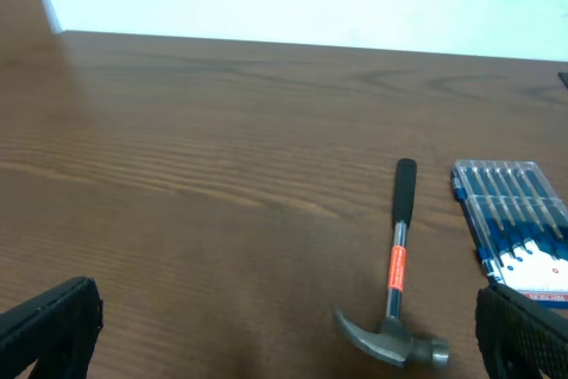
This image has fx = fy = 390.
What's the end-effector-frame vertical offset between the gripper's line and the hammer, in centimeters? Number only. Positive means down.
10.9
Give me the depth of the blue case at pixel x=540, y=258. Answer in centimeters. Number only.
26.3
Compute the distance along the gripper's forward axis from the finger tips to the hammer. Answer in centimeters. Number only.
7.6
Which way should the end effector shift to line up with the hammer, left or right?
right
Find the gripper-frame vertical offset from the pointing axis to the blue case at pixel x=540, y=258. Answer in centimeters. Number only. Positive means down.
10.1
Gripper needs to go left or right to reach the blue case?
right
